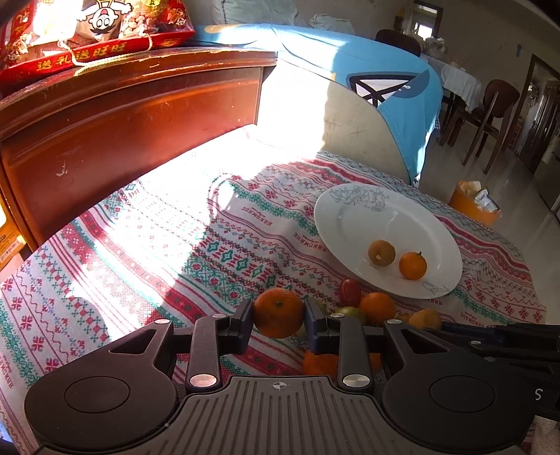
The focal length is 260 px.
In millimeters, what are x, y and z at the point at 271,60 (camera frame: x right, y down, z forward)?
(-17, -328, 389)

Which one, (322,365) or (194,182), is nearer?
(322,365)

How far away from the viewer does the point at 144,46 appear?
1.064ft

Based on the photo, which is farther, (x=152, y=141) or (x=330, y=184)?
(x=330, y=184)

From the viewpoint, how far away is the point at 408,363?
6.5 cm

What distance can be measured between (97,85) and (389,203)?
39.6 centimetres

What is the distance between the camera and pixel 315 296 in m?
0.231

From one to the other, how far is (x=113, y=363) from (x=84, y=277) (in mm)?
192

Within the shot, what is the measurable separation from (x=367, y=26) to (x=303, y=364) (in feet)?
7.401

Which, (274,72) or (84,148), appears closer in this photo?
(84,148)

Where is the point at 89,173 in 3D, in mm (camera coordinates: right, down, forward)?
(-219, -78, 232)

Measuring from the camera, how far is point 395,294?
0.225 meters

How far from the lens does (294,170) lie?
0.385m

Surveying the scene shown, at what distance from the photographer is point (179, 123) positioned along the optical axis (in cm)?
31.9

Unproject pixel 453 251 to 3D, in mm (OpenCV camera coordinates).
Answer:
(226, 13, 289)

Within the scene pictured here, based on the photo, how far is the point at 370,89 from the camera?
35.4cm

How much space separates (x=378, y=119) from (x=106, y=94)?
39.1 cm

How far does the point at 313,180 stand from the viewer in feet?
1.224

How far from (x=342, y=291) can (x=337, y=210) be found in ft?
0.412

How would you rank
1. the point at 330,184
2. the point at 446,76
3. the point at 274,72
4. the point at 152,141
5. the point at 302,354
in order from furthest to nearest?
the point at 446,76 > the point at 274,72 > the point at 330,184 > the point at 152,141 > the point at 302,354

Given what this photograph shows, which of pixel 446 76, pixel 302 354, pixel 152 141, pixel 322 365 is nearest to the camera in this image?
pixel 322 365

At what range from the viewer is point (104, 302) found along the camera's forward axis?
0.185m

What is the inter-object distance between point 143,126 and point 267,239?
0.689 feet
